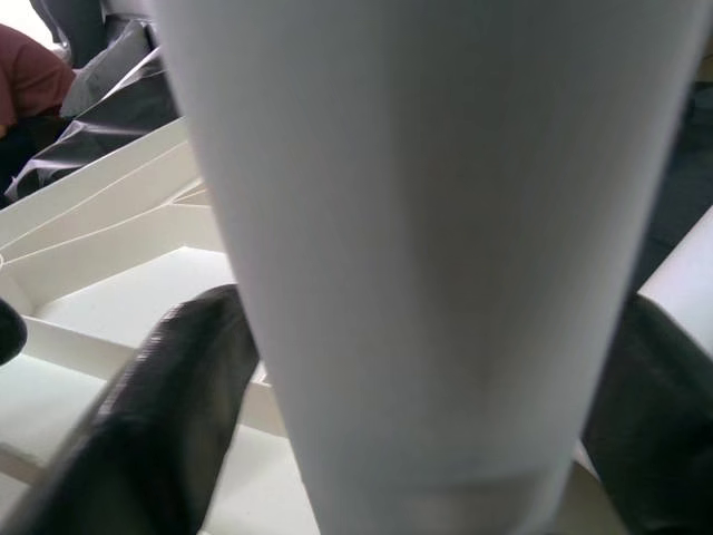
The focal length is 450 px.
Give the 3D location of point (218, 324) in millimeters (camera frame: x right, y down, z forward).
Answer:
(-22, 10, 70)

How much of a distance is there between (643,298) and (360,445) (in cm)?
5.3

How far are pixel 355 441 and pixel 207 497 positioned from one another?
24 millimetres

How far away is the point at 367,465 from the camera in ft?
0.207

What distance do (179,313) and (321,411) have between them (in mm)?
28

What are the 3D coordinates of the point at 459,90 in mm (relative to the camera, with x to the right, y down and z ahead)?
(11, -18, 47)

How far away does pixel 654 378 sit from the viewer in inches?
2.53

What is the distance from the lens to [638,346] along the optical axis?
6.8 centimetres

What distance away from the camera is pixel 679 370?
6.3 cm

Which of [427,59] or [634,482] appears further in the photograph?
[634,482]

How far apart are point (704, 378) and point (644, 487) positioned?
1.8cm

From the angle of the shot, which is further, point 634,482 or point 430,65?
point 634,482

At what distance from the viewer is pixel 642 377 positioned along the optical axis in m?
0.066

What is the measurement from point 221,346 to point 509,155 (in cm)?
4.9

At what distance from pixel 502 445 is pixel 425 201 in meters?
0.036

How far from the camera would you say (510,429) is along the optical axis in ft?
0.202

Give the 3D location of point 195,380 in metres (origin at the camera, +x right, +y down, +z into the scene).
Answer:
(-0.023, 0.017, 0.062)

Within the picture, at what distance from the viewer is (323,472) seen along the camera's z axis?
0.069 metres

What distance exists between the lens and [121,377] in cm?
6.1

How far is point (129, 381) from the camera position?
6.0 cm
